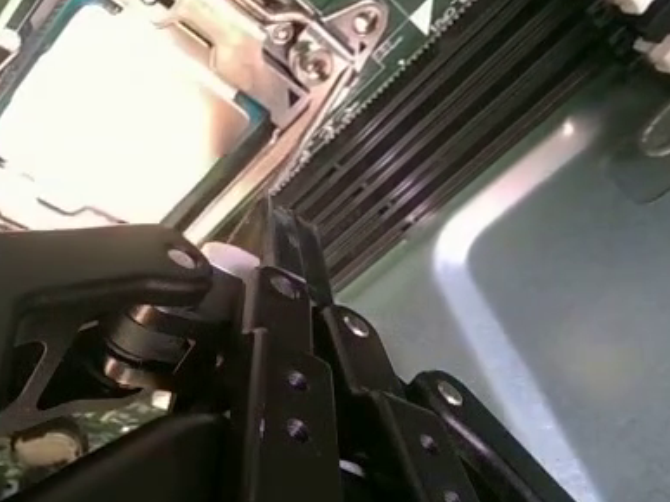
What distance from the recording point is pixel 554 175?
18.2 centimetres

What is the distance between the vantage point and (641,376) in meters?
0.149

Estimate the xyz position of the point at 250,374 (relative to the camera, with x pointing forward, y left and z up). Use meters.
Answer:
(0.088, 0.011, -0.016)

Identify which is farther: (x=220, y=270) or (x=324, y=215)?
(x=324, y=215)

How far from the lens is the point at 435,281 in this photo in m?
0.190

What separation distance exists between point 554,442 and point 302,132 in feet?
0.287

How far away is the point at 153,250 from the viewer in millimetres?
104

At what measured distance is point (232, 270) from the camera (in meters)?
0.123

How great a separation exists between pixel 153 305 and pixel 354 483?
38 millimetres

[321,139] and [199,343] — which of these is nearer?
[199,343]

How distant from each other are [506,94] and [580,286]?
4.8cm

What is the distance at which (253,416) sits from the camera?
0.263 ft

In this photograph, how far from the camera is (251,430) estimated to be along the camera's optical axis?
0.078 meters

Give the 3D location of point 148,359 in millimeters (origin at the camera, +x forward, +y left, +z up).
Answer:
(102, 29, -17)

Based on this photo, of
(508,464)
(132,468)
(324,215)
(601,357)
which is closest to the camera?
(132,468)

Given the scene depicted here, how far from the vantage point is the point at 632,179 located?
168 mm

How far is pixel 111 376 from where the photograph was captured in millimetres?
100

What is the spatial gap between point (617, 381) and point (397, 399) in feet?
0.242

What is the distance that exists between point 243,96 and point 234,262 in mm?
37

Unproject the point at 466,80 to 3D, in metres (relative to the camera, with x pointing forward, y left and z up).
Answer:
(0.160, -0.029, 0.039)

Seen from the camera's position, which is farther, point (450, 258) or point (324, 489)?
point (450, 258)

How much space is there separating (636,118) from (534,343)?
2.32 inches

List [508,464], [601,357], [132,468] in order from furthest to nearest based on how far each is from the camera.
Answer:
[601,357] > [508,464] > [132,468]
